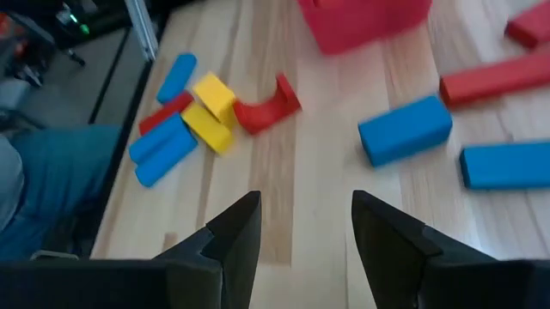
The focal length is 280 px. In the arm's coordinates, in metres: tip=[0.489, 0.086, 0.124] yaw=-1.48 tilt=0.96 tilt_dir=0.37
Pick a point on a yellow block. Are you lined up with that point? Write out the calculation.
Yellow block: pixel (209, 129)
Where the gripper would land if lowered straight down: (353, 260)
Error right in the picture ≈ -0.128 m
Error up in the picture ≈ 0.138 m
Picture right, in the arm's axes = (cos(yaw), sin(yaw)) = (cos(-1.48), sin(-1.48)) = (0.091, -0.996)
Picture up, in the arm's axes = (-sin(yaw), cos(yaw)) = (0.996, 0.091)
Move = error right * picture right + error up * picture up = -0.128 * (0.091, -0.996) + 0.138 * (0.996, 0.091) = (0.126, 0.140) m
Target = tip + move = (0.489, 0.086) + (0.126, 0.140) = (0.615, 0.226) m
Distance to move = sqrt(0.126^2 + 0.140^2) = 0.188 m
Lined up (within 0.02 m)? 0.188 >= 0.02, so no
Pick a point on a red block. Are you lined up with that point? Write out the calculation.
Red block: pixel (518, 74)
Where the gripper would land if lowered straight down: (353, 260)
Error right in the picture ≈ 0.140 m
Error up in the picture ≈ 0.118 m
Picture right, in the arm's axes = (cos(yaw), sin(yaw)) = (cos(-1.48), sin(-1.48)) = (0.091, -0.996)
Picture up, in the arm's axes = (-sin(yaw), cos(yaw)) = (0.996, 0.091)
Move = error right * picture right + error up * picture up = 0.140 * (0.091, -0.996) + 0.118 * (0.996, 0.091) = (0.130, -0.129) m
Target = tip + move = (0.489, 0.086) + (0.130, -0.129) = (0.619, -0.043) m
Distance to move = sqrt(0.130^2 + (-0.129)^2) = 0.183 m
Lined up (within 0.02 m)? 0.183 >= 0.02, so no
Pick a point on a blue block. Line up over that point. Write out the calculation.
Blue block: pixel (411, 129)
Where the gripper would land if lowered straight down: (353, 260)
Error right in the picture ≈ 0.058 m
Error up in the picture ≈ 0.081 m
Picture right, in the arm's axes = (cos(yaw), sin(yaw)) = (cos(-1.48), sin(-1.48)) = (0.091, -0.996)
Picture up, in the arm's axes = (-sin(yaw), cos(yaw)) = (0.996, 0.091)
Move = error right * picture right + error up * picture up = 0.058 * (0.091, -0.996) + 0.081 * (0.996, 0.091) = (0.086, -0.050) m
Target = tip + move = (0.489, 0.086) + (0.086, -0.050) = (0.575, 0.036) m
Distance to move = sqrt(0.086^2 + (-0.050)^2) = 0.099 m
Already lined up (within 0.02 m)? 0.099 >= 0.02, so no
